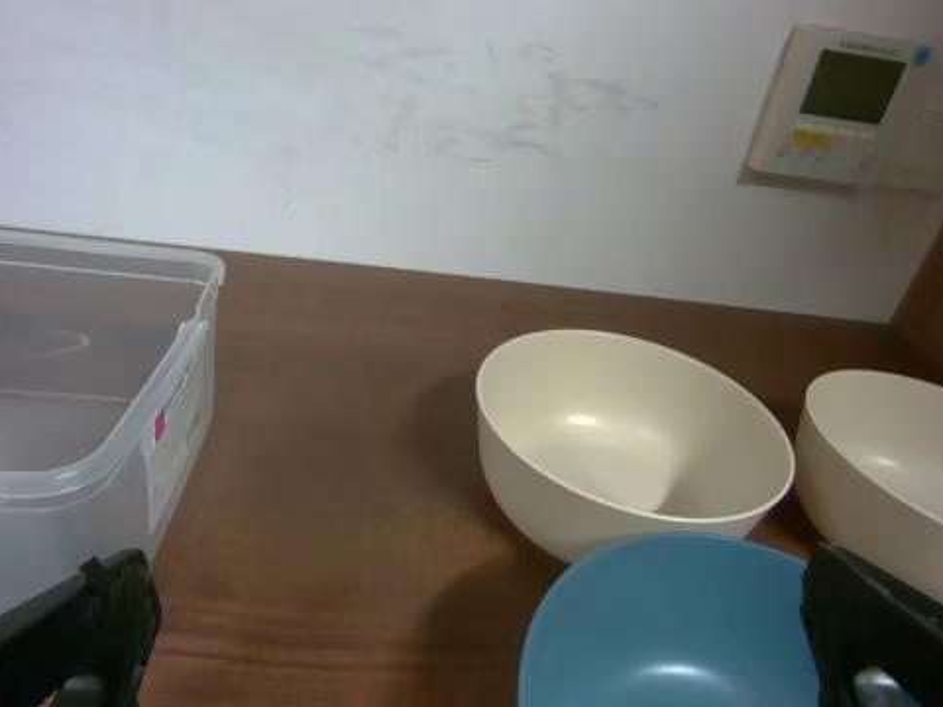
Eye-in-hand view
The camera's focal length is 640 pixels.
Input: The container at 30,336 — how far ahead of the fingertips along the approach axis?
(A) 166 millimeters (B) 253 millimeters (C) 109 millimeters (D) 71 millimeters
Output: (B)
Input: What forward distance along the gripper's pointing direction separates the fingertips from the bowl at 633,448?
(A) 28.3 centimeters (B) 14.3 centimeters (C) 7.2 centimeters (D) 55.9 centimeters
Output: (A)
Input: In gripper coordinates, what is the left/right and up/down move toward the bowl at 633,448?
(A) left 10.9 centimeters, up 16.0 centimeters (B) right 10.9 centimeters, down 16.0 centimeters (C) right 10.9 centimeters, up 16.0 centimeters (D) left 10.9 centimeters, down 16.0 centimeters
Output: (B)
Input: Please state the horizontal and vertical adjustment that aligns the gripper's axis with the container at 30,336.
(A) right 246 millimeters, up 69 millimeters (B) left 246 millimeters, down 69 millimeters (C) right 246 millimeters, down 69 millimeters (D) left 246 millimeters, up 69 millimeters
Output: (B)
